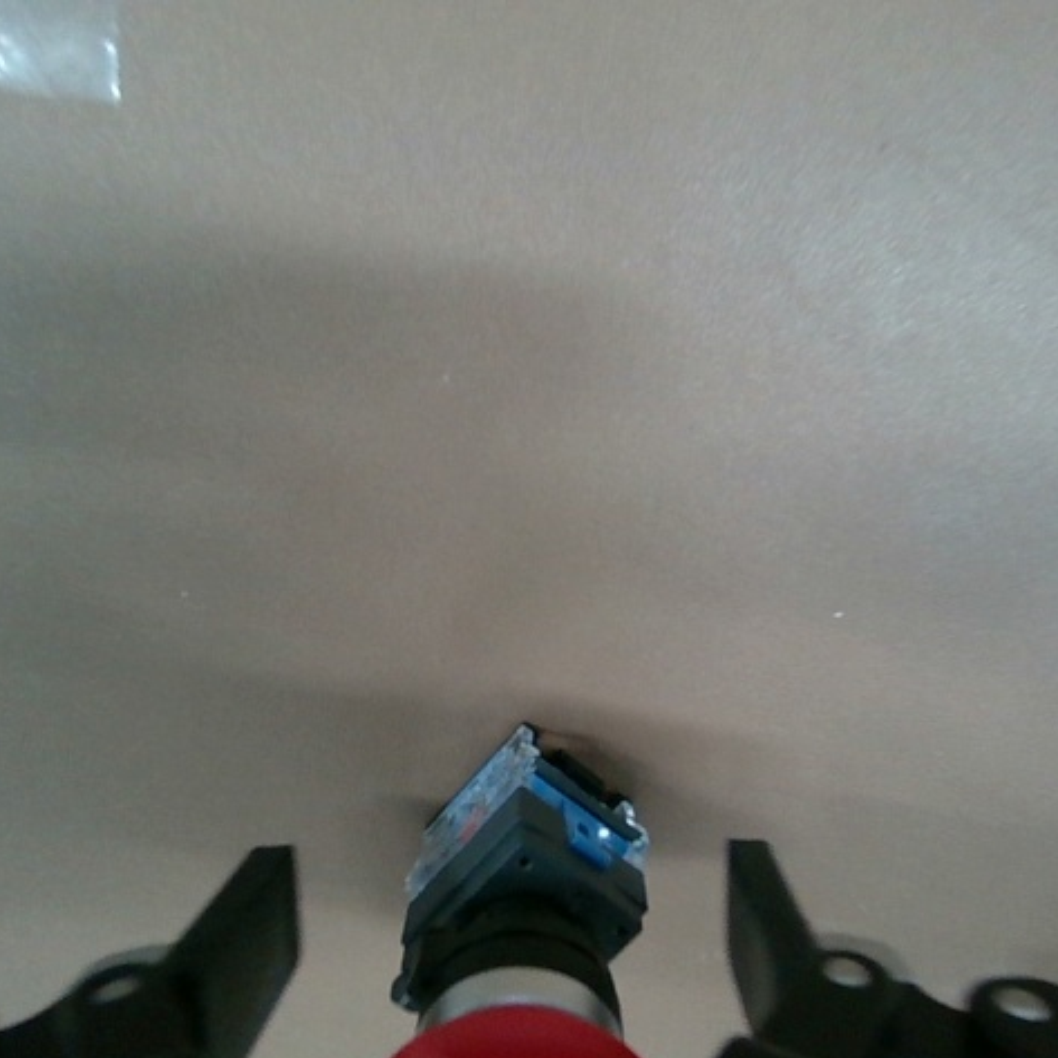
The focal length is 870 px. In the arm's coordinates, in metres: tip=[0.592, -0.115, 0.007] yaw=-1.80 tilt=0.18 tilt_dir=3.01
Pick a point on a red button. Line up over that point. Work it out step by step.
Red button: pixel (515, 895)
Where the gripper would land: (517, 823)
Offset right in the image ≈ 0.001 m
Offset up in the image ≈ 0.010 m (as if seen from straight overhead; perspective puts the point's pixel below the landing spot)
Image right, in the arm's axes = (cos(yaw), sin(yaw)) = (cos(-1.80), sin(-1.80)) = (-0.227, -0.974)
Image up, in the arm's axes = (-sin(yaw), cos(yaw)) = (0.974, -0.227)
Move = offset right × image right + offset up × image up = 0.001 × (-0.227, -0.974) + 0.010 × (0.974, -0.227) = (0.010, -0.003) m
Goal = tip + move = (0.592, -0.115) + (0.010, -0.003) = (0.602, -0.118) m
Distance to move = √(0.010² + (-0.003)²) = 0.010 m
Already lined up (within 0.02 m)? 0.010 < 0.02, so yes
